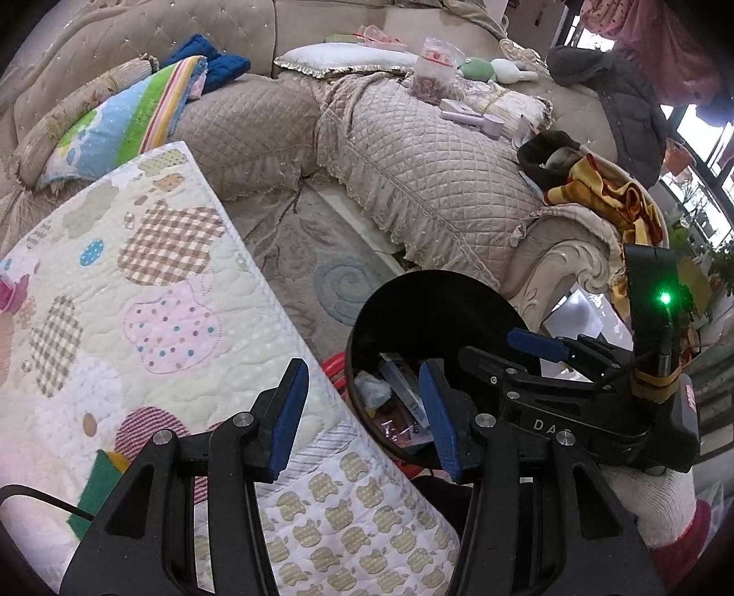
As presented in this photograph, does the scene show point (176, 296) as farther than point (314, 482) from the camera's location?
Yes

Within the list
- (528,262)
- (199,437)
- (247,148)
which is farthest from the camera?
(247,148)

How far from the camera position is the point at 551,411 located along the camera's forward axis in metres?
0.106

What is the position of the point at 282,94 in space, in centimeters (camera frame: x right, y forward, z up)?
(-29.1, 79.4, 74.1)

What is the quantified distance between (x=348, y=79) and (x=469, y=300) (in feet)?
3.409

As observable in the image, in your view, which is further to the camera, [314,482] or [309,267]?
[309,267]

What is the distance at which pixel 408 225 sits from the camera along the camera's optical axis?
79.9cm

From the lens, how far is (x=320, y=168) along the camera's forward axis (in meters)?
1.069

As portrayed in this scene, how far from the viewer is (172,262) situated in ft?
0.749

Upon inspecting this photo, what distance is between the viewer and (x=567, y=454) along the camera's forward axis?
0.056 metres

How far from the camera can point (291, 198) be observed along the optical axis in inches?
40.24

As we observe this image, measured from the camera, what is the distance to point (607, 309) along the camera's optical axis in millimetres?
770

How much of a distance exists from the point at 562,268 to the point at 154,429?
68.5 cm

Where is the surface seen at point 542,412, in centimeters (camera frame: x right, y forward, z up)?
(8.6, 10.9, -5.5)

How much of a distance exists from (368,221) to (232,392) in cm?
90.9

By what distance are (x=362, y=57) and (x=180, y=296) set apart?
1302 mm

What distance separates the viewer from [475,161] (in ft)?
2.004

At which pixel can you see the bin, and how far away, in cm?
[436,298], 31.7 cm
